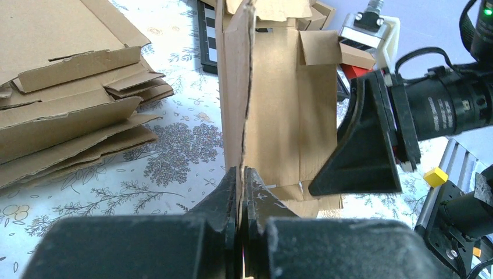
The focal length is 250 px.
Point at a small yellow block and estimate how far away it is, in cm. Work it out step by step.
Pixel: (435, 176)
Edge pixels: (428, 182), (444, 172)
Span in the image = sqrt((444 - 428)^2 + (182 - 172)^2) = 19 px
True span: about 3.4 cm
Depth = focal length * true span / span in the image = 250 * 3.4 / 19 = 44.7 cm
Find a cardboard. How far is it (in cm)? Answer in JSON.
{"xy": [31, 164], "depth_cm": 19.1}
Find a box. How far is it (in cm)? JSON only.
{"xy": [278, 78], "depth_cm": 22.9}
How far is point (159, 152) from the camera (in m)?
0.293
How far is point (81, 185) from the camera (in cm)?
23.9
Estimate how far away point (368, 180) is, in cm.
21.8
